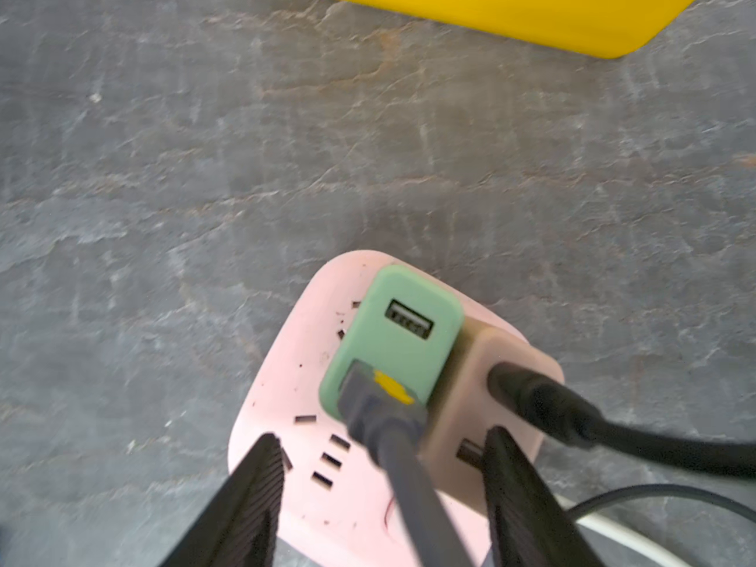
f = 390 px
If objects were handed over in order from the top of the image to the bottom, which of the pink power strip or the beige adapter would be handed over first?
the beige adapter
To slide the pink power strip toward the beige adapter, which way should I push it, left or right, from the camera's view?
right
Moving leftward in the image from the beige adapter, is the gripper heading away from or toward the pink power strip?
toward
Reading the picture upward from its lower edge, which comes last, the beige adapter or the green USB charger?
the green USB charger
